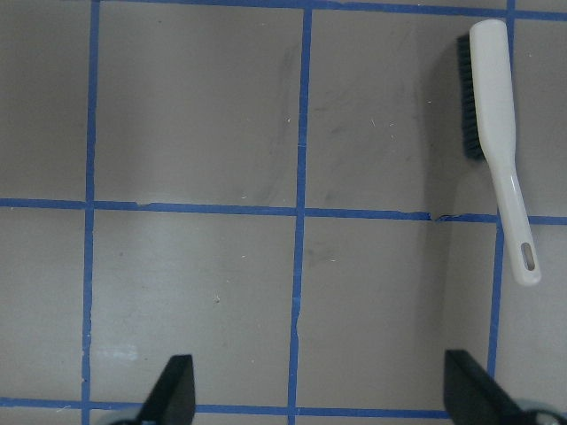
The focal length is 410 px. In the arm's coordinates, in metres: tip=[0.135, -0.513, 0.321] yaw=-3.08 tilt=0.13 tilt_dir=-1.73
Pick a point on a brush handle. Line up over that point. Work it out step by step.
Brush handle: at (520, 247)
Where the gripper would land: (291, 268)
Gap right in the image ≈ 0.223 m
Gap up in the image ≈ 0.025 m
Image right, in the arm's axes = (cos(yaw), sin(yaw)) = (cos(-3.08), sin(-3.08)) = (-0.998, -0.062)
Image up, in the arm's axes = (-sin(yaw), cos(yaw)) = (0.062, -0.998)
Move = gap right × image right + gap up × image up = 0.223 × (-0.998, -0.062) + 0.025 × (0.062, -0.998) = (-0.221, -0.039) m
Target = tip + move = (0.135, -0.513) + (-0.221, -0.039) = (-0.086, -0.552) m
Length of the move = √((-0.221)² + (-0.039)²) = 0.224 m
Lined up before moving (within 0.02 m)? 0.224 ≥ 0.02, so no
